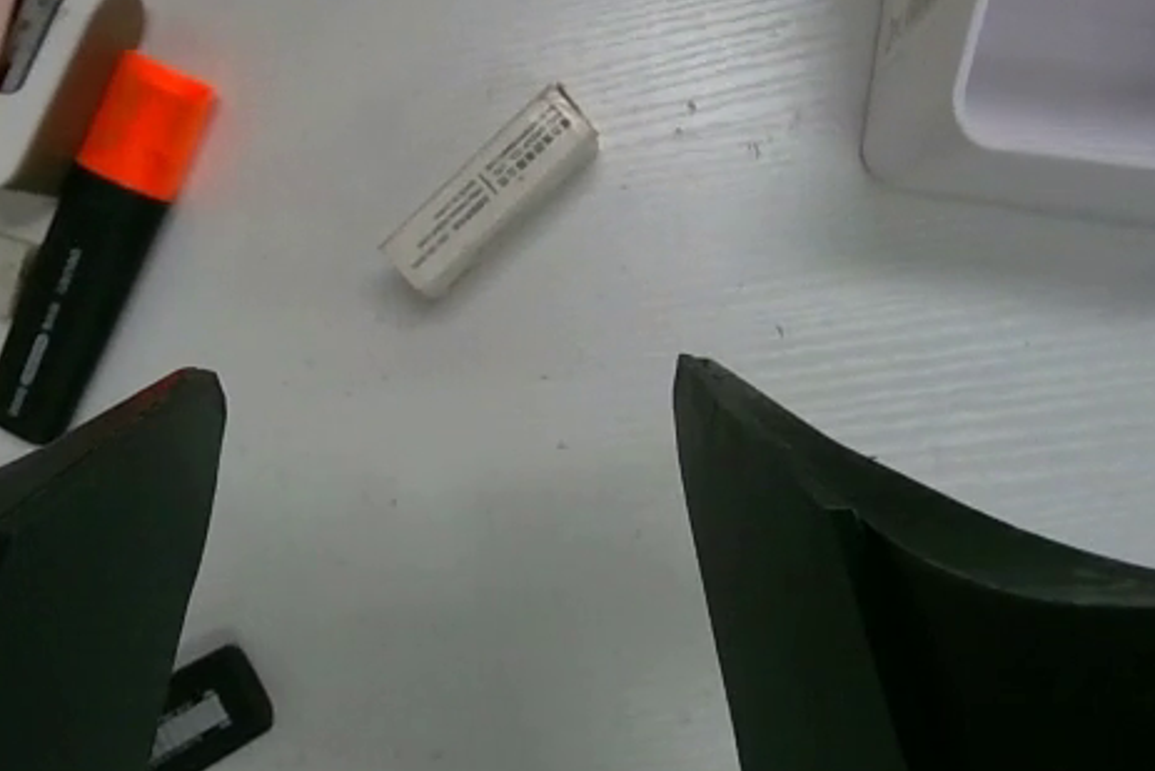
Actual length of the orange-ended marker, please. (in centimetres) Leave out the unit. 10.3
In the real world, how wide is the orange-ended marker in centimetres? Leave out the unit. 2.4
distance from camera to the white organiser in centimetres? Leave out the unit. 22.5
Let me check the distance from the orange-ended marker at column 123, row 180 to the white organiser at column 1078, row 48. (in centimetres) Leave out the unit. 23.1
